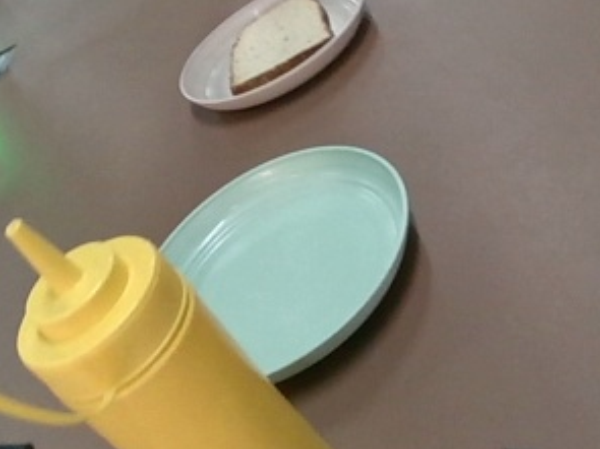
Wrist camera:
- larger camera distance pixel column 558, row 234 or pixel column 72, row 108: Pixel column 72, row 108
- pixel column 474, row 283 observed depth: 42.8 cm
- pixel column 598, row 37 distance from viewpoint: 52.8 cm
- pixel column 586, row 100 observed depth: 48.8 cm
